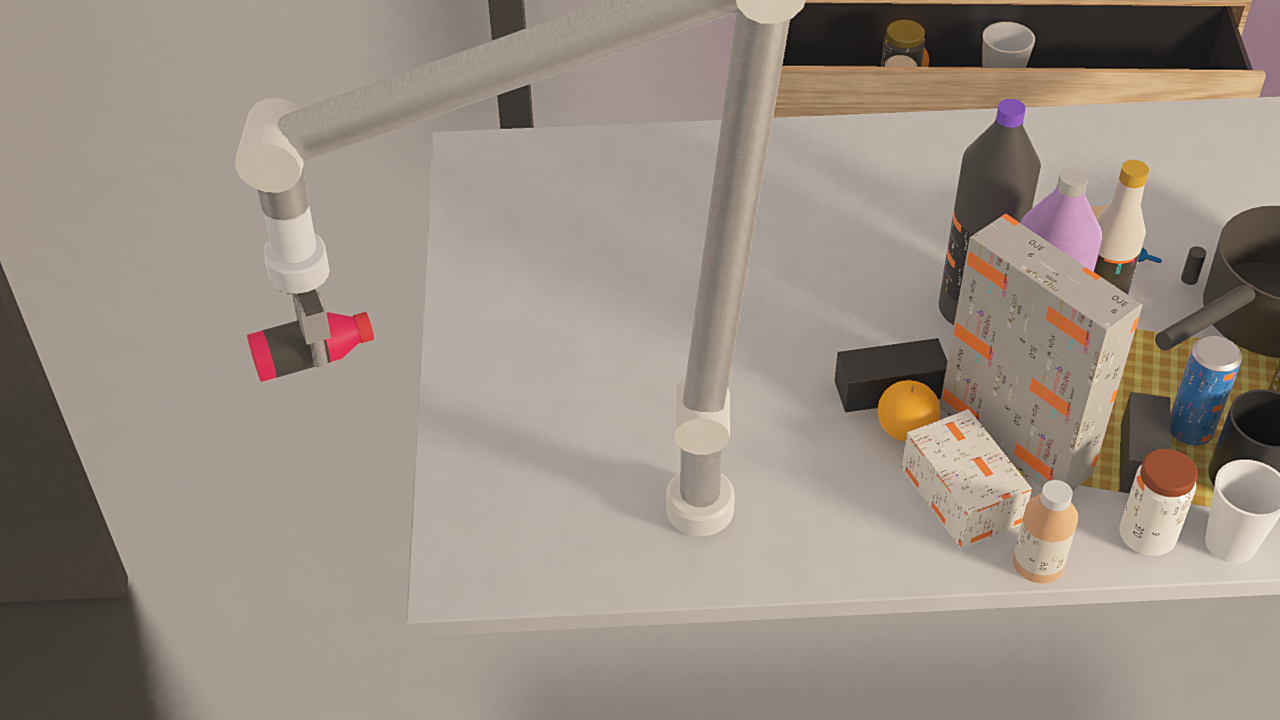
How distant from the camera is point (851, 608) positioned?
1.786 metres

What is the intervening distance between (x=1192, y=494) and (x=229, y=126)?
2.273 m

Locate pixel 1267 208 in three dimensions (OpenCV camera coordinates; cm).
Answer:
(76.6, -18.5, 204.6)

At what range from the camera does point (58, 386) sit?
2.934m

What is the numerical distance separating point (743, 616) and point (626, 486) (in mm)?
206

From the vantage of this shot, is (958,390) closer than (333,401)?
Yes

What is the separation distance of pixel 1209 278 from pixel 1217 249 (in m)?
0.046

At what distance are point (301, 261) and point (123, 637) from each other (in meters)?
1.227

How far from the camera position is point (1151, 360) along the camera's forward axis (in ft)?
6.573

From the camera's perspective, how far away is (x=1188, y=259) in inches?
81.47

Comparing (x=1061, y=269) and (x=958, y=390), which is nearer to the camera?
(x=1061, y=269)

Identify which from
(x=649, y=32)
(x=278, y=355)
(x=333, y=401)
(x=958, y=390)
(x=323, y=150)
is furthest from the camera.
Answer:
(x=333, y=401)

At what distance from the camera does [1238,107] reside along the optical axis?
7.635 ft

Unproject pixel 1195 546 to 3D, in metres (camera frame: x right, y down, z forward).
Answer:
(0.603, 0.202, 1.818)

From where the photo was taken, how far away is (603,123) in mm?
3406

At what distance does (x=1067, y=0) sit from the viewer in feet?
9.127

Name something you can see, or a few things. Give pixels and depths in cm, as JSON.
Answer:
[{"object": "jar", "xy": [1158, 502], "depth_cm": 174.0}, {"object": "cup", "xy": [1246, 495], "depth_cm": 180.1}]

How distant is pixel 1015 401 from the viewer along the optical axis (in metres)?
1.835
